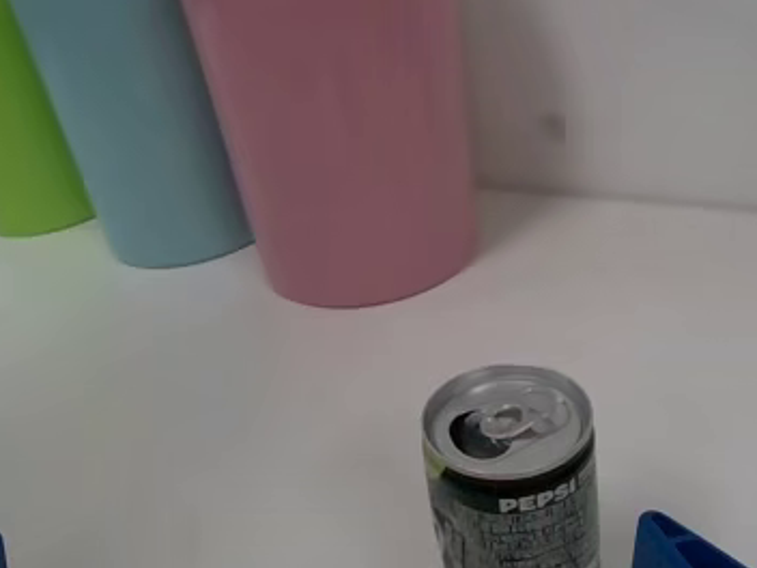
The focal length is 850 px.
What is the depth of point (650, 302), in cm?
46.5
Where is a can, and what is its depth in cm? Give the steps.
Position in the image: (512, 526)
Edge pixels: (435, 530), (598, 521)
Size in pixels = √((598 - 435)² + (530 - 521)²) = 163 px
Physical size ≈ 5.1 cm
Distance = focal length · physical size / size in pixels = 850 · 5.1 / 163 = 26.6 cm
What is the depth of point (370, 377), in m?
0.459
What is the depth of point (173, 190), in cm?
58.4
